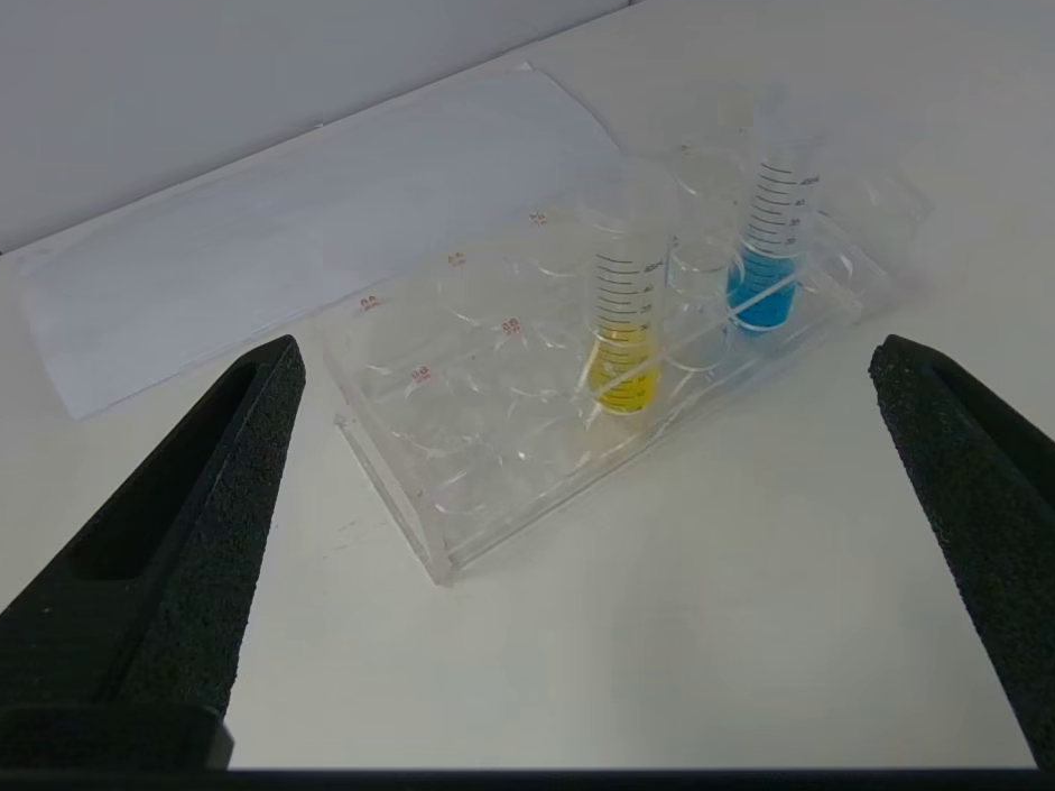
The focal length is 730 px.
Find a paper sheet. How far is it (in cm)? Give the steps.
Location: (292, 241)
Endpoints: (35, 344), (577, 99)
Apparent span = sqrt((577 - 35)^2 + (344 - 99)^2) = 595 px
Actual span: about 30.8 cm
Depth = focal length * actual span / apparent span = 730 * 30.8 / 595 = 37.8 cm
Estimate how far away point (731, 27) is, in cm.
47.1
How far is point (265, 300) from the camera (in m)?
0.34
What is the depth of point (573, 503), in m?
0.30
